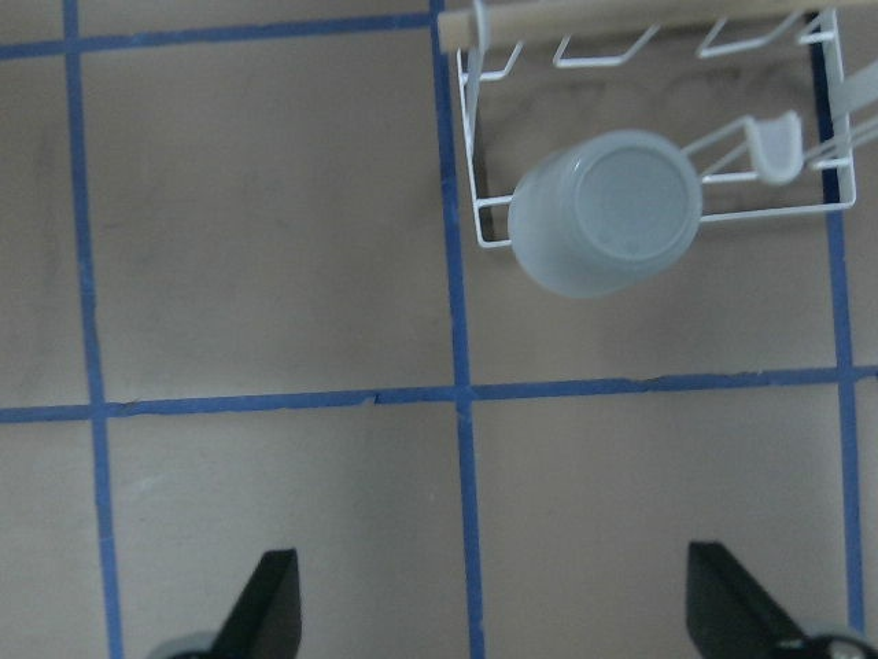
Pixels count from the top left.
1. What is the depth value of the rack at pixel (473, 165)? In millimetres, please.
405 millimetres
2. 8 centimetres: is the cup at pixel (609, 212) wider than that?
No
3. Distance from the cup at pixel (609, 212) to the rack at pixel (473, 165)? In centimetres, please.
16.9 centimetres
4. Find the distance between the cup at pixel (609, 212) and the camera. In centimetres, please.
25.2 centimetres
